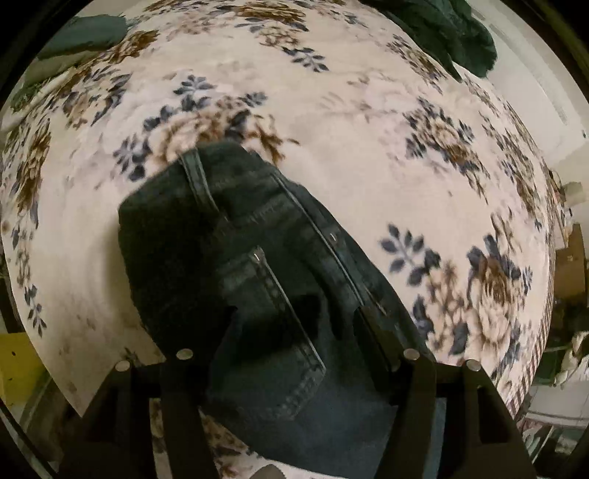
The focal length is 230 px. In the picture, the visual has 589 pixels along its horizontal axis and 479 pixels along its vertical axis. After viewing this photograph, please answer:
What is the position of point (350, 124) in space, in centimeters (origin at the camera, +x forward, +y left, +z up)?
(24.2, -6.6, 15.5)

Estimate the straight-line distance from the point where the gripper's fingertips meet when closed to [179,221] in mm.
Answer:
94

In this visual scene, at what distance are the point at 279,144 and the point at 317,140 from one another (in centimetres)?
4.3

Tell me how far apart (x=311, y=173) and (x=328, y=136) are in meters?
0.058

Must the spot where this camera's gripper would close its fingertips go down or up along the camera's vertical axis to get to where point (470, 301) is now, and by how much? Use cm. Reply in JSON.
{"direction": "down", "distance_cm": 3.7}

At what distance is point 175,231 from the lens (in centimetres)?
13.3

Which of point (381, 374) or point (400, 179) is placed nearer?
point (381, 374)

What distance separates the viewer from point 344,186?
0.223m

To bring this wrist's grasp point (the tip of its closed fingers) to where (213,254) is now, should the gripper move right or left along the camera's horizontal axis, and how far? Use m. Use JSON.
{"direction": "left", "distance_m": 0.051}

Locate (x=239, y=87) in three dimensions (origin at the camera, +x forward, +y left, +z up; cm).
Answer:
(22.2, 7.3, 20.4)

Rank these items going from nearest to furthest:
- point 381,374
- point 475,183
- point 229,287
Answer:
point 381,374 → point 229,287 → point 475,183

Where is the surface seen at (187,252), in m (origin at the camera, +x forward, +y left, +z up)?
(0.132, 0.070, -0.002)

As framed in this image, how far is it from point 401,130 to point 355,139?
0.088 m

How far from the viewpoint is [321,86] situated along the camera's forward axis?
246 millimetres

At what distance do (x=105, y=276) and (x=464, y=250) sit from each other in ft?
1.422

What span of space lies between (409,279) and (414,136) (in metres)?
0.207

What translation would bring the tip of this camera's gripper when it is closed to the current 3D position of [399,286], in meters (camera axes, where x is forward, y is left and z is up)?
(0.085, -0.107, -0.004)

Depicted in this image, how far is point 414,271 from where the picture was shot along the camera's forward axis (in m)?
0.223

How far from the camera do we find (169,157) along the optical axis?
0.193 m

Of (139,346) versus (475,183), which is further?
(475,183)

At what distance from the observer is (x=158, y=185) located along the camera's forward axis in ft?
0.441

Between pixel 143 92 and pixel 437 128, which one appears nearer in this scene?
pixel 143 92

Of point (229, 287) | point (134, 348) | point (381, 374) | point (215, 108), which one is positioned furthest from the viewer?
point (215, 108)

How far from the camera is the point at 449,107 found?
32.0 cm

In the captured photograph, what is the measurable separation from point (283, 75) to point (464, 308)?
15.72 inches

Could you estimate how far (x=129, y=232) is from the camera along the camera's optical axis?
0.130 meters

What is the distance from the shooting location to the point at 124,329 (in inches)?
6.41
